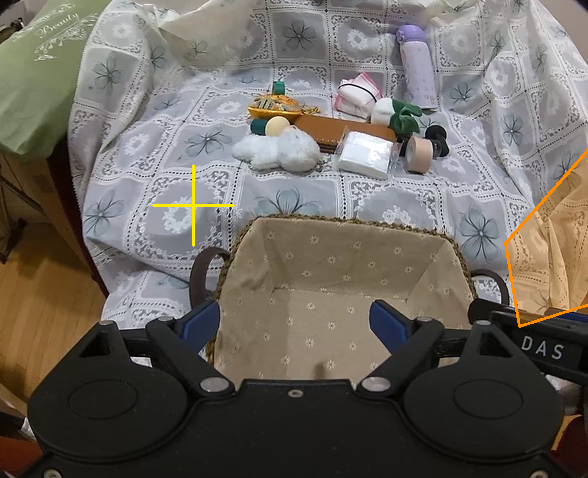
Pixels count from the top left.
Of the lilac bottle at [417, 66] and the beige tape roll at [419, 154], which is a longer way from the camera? The lilac bottle
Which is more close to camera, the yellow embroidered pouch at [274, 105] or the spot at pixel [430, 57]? The yellow embroidered pouch at [274, 105]
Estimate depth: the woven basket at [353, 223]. 0.283 m
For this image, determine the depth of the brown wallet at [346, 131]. 0.327 m
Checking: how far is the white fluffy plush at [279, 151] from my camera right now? 0.302 m
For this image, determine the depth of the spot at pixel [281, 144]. 0.302 m
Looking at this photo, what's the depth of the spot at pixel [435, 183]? 0.317 m
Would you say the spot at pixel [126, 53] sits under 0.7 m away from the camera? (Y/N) Y
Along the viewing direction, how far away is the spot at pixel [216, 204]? 0.283 m
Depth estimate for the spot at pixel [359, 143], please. 0.314 m
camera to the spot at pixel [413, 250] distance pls 0.287 m
